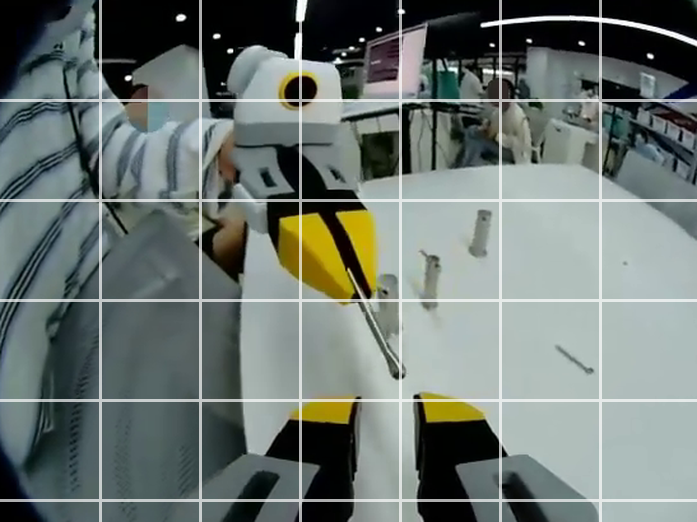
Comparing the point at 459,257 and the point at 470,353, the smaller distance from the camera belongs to the point at 470,353.
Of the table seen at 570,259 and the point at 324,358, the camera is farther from the table seen at 570,259.
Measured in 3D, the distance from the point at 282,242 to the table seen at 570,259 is 41.0 cm.
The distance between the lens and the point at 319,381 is 22.9 cm.
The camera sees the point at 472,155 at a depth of 194.3 cm.
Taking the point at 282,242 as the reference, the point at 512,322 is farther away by 11.7 cm.
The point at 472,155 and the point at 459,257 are 200.7 cm apart.
